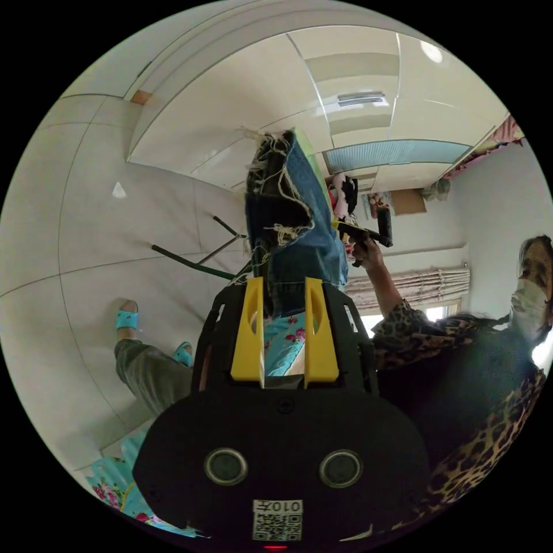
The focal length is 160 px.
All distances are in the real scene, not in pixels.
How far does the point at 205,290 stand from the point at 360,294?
2312 mm

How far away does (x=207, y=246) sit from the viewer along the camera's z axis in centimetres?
110.8

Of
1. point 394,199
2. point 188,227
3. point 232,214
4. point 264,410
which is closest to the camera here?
point 264,410

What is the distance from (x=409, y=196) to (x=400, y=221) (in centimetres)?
48.2

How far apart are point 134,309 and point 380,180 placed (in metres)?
2.577

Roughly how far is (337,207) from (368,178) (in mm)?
611

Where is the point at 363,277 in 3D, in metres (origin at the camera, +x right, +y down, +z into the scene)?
(1.391, -0.079, 2.447)

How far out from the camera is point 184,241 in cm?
92.7

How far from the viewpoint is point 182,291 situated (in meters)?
0.895

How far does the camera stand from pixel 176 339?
32.02 inches

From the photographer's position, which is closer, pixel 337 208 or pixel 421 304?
pixel 337 208

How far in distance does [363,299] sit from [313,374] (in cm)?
278.5

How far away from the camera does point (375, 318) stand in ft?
9.368

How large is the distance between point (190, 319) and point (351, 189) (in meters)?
1.802

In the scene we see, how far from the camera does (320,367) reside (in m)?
0.064

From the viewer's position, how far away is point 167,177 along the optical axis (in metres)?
0.771

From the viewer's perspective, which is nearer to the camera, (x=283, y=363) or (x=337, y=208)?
(x=283, y=363)

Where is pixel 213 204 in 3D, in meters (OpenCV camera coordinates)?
(-0.531, -0.645, 1.177)

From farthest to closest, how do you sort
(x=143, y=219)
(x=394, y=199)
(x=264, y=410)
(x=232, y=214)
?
(x=394, y=199) > (x=232, y=214) > (x=143, y=219) > (x=264, y=410)

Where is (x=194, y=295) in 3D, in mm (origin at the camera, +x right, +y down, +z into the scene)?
(-553, 86, 985)

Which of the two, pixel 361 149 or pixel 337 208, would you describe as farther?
pixel 337 208

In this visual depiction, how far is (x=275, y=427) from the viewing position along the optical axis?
0.130 feet

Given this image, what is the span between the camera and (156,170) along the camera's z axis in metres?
0.684
